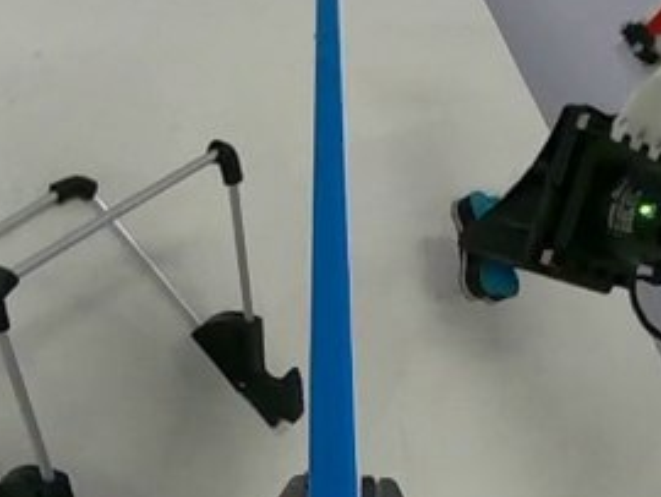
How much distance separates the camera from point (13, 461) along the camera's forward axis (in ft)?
1.44

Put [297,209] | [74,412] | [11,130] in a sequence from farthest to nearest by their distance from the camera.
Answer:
1. [297,209]
2. [11,130]
3. [74,412]

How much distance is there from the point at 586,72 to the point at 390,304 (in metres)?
0.39

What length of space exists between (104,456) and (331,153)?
1.086 ft

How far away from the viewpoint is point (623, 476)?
733 millimetres

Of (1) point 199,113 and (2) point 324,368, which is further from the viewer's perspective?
(1) point 199,113

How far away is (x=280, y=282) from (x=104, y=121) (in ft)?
0.45

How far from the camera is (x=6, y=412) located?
1.475 ft

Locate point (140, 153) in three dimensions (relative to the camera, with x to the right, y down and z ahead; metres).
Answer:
(-0.108, -0.053, 0.574)

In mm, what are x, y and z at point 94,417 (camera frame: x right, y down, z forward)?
(-116, 84, 475)

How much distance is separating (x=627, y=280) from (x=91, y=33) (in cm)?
34.9

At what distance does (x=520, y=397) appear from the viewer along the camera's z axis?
0.69 meters

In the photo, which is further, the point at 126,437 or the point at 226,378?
the point at 226,378

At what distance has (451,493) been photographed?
60.5cm

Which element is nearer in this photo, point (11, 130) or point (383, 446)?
point (11, 130)

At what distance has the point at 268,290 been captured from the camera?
0.59 meters

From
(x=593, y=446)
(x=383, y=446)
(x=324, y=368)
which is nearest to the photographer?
(x=324, y=368)

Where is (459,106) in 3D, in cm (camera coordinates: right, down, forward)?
(10.7, -11.5, 81.2)

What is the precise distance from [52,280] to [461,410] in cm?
29.0

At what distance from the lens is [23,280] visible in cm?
48.8

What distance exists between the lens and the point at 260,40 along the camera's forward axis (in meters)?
0.69

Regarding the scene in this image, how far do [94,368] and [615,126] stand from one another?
0.32m

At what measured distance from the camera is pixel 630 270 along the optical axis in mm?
564
